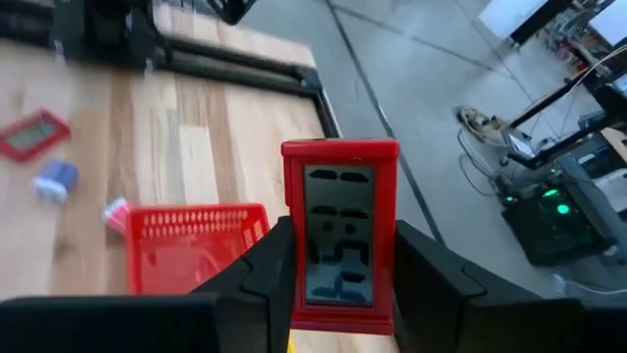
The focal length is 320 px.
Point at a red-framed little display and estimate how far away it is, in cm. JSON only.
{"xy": [339, 230], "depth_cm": 9.6}
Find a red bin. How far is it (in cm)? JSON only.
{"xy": [191, 244], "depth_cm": 38.5}
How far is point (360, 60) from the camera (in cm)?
283.4
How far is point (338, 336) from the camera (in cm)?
42.0
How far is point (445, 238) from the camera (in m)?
2.089
